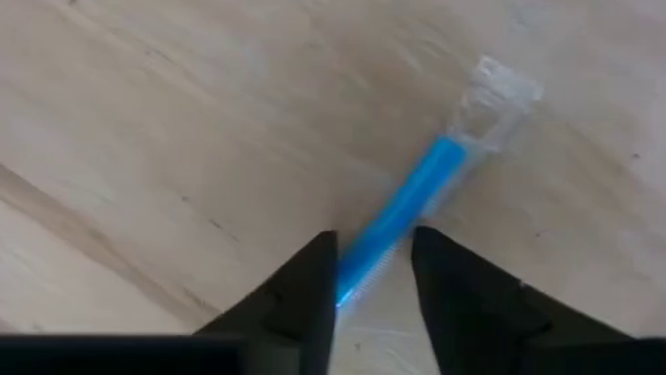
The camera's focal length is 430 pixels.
### How far does the spot at pixel column 274, row 6 lie from the point of view of this shot, in cm?
8.3 centimetres.

### How far does the spot at pixel column 323, row 248 lie from the point of view of this shot, in cm?
9.1 centimetres.

### Find the distance between the spot at pixel column 15, row 2 and the camera. I need it in cm.
8.8 centimetres.

### Tell me how far into the scene the spot at pixel column 343, row 127 sits, measured from the camera. I need it in cm.
9.0 centimetres.

### Depth estimate for the spot at pixel column 483, row 55, please. I need it in cm.
8.2 centimetres.

### Estimate, in the real 3D scene, the distance from the spot at pixel column 483, row 55 to the spot at pixel column 343, row 127. I need it in cm.
3.1 centimetres.

